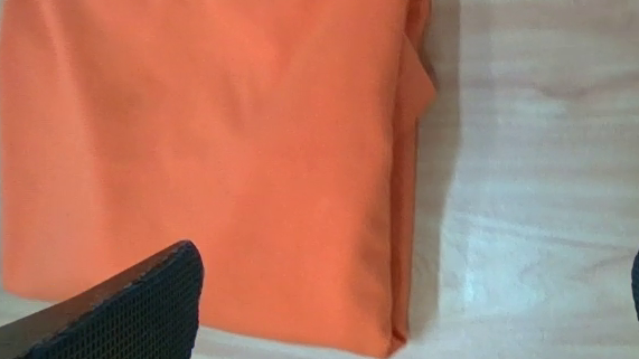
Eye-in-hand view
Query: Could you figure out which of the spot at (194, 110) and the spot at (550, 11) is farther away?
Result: the spot at (194, 110)
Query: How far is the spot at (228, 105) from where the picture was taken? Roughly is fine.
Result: approximately 312 millimetres
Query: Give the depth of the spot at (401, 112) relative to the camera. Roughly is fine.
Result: approximately 286 millimetres
